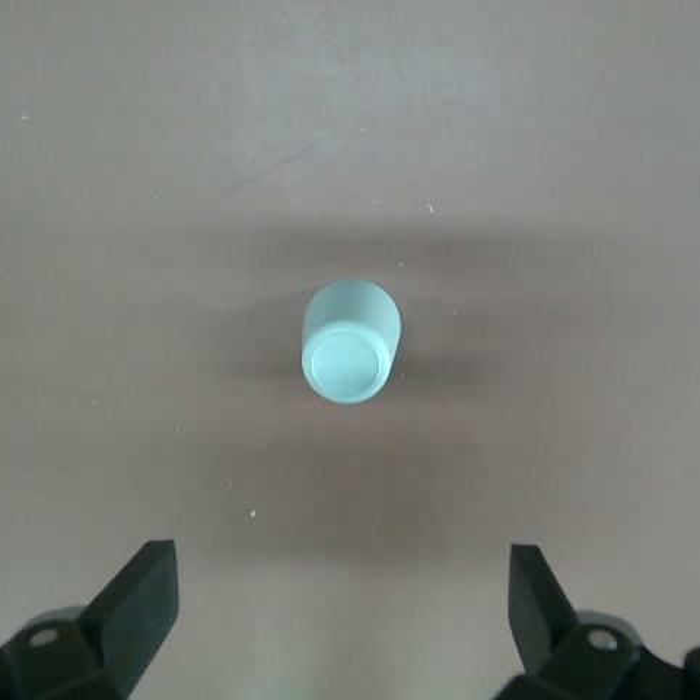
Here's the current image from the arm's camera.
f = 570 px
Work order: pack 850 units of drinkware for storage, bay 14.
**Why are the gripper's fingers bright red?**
The gripper's fingers are actually black, not red.

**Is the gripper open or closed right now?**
Open

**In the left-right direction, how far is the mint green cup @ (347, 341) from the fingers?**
left: 1.2cm

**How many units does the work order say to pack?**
850 units

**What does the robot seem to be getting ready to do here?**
Probably pick up the cup

